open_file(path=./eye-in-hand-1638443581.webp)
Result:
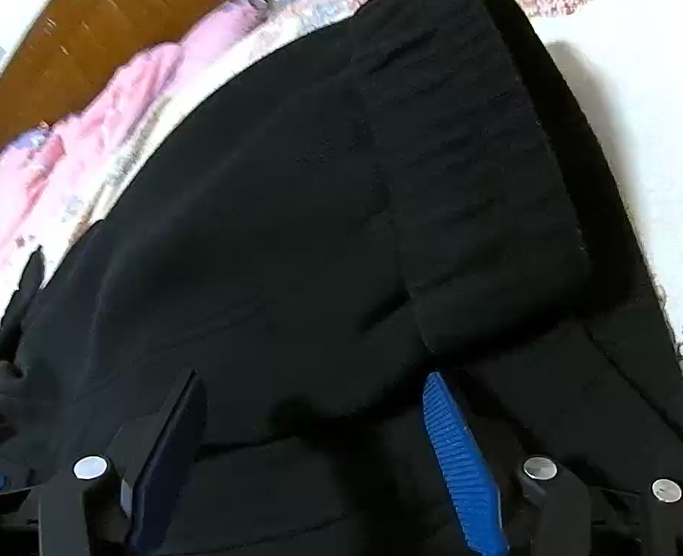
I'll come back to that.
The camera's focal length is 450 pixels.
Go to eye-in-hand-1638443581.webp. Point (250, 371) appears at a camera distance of 15.8 centimeters.
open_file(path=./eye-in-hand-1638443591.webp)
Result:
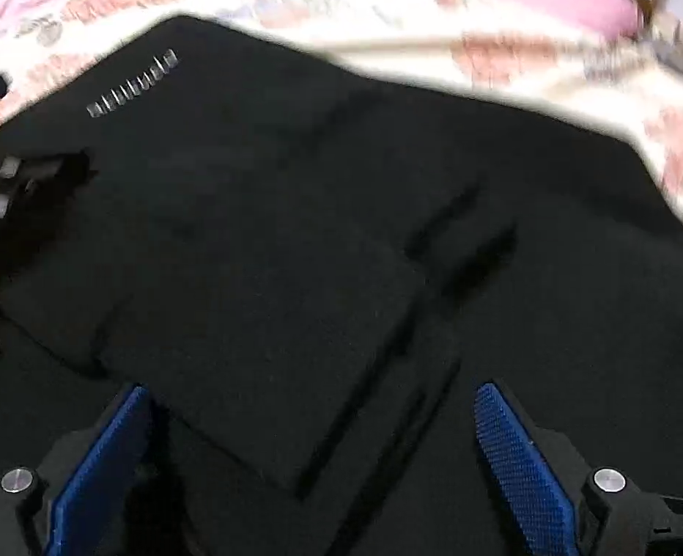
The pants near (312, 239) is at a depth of 13.1 centimeters.
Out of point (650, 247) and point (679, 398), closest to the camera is point (679, 398).
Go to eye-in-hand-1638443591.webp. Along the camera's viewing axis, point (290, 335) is 11.5 centimeters out.
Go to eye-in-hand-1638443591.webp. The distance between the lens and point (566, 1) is 82.4 centimeters.
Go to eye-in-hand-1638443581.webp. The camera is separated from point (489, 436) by 8.2 centimeters.
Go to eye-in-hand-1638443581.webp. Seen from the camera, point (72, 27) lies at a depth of 146.4 centimeters.
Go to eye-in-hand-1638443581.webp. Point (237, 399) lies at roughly 15.7 centimeters from the camera.
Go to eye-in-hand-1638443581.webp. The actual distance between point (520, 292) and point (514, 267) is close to 0.6 centimeters.
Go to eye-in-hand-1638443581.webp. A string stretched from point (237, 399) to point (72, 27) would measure 204.5 centimeters.
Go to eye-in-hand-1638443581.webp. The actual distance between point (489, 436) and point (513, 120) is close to 8.2 centimeters.
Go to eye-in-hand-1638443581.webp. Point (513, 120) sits 11.2 centimeters from the camera.
